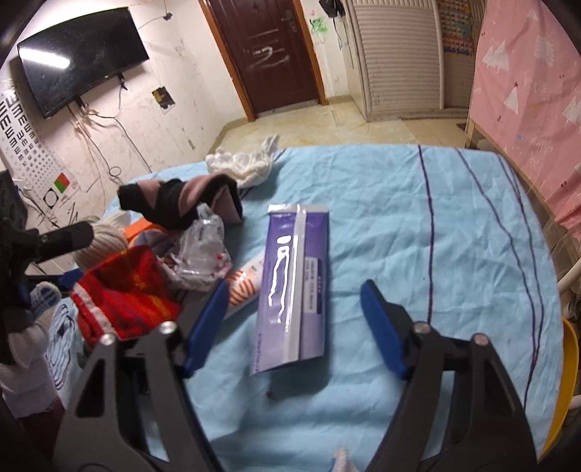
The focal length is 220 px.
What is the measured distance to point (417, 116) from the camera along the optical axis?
1.589m

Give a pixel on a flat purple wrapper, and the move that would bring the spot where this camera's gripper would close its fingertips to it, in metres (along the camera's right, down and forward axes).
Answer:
(293, 286), offset (-0.001, -0.006, -0.014)

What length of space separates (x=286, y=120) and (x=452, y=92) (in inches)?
67.16

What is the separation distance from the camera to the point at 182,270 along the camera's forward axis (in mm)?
131

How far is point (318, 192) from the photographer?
7.12 inches

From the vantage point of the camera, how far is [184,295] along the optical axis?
14.1 centimetres

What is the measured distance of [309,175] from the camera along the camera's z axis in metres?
0.197

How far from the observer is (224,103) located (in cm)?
216.7

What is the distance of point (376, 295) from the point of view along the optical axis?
0.096 m

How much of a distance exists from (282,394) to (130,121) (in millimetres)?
1588

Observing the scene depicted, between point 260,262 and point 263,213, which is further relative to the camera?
point 263,213

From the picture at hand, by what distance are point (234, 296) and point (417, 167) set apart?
0.178 m

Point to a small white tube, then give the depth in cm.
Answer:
(245, 286), 13.3 cm

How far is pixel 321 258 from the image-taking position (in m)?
0.132

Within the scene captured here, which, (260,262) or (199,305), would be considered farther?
(260,262)

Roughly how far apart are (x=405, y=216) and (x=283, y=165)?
0.417ft

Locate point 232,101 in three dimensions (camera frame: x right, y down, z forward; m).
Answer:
(-0.695, -1.442, 2.166)

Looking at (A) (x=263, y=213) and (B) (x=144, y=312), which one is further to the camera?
(A) (x=263, y=213)

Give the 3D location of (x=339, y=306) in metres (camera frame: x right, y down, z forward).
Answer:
(0.026, 0.044, 0.121)
